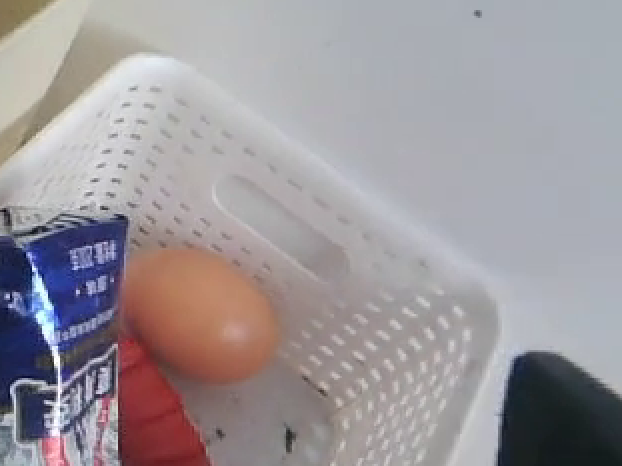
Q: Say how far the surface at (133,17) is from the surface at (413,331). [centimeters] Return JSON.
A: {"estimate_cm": 13.8}
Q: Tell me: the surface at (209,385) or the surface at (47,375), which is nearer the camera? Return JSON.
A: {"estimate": "surface at (47,375)"}
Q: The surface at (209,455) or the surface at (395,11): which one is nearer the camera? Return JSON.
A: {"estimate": "surface at (395,11)"}
